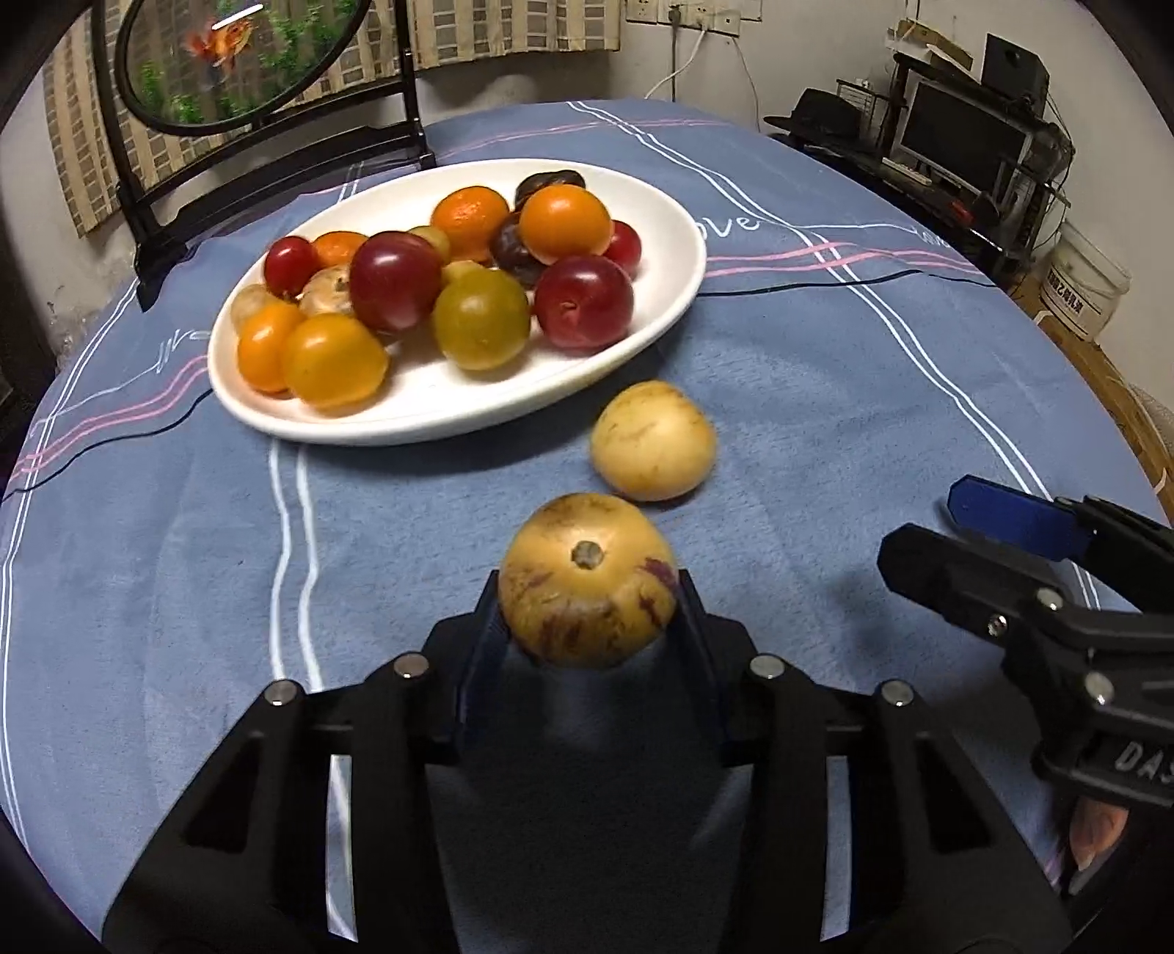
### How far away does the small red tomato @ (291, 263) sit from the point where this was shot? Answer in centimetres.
16.2 centimetres

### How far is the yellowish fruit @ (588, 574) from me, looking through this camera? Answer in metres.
0.100 metres

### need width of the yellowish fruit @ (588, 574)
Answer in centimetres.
4.2 centimetres

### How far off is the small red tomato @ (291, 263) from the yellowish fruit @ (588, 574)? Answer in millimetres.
193 millimetres

